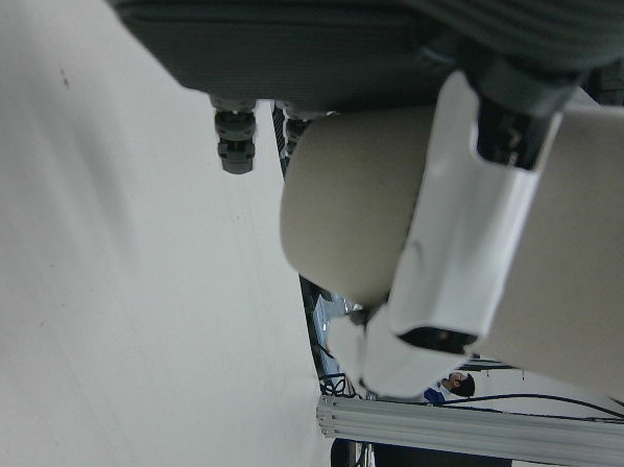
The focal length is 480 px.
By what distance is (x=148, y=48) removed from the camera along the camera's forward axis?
0.105m

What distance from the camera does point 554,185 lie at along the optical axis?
0.104 m

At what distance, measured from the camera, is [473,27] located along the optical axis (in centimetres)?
7.7

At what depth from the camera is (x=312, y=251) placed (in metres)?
0.136

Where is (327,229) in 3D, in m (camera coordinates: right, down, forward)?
(0.004, -0.001, 0.120)

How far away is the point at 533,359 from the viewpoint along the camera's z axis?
13.0cm

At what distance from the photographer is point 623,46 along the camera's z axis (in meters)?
0.078

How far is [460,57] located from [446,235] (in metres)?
0.033

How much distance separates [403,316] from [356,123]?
49 millimetres

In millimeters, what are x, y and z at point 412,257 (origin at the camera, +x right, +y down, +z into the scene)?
(20, 5, 96)

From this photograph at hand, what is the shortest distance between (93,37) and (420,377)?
0.285 m

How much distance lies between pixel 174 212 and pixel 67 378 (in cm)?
14.6

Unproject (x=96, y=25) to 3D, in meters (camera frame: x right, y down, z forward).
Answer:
(-0.132, -0.128, 0.295)

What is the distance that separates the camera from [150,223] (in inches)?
13.62

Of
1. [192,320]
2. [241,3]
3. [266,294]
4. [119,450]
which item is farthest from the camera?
[266,294]

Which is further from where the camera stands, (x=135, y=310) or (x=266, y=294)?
(x=266, y=294)

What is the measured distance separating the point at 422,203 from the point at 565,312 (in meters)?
0.041

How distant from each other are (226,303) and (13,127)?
255 millimetres

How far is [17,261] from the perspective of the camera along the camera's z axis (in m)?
0.242

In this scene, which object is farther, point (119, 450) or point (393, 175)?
point (119, 450)

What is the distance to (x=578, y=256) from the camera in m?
0.102

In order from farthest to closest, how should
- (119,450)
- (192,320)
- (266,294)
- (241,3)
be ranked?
1. (266,294)
2. (192,320)
3. (119,450)
4. (241,3)

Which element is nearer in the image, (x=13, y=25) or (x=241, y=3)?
(x=241, y=3)
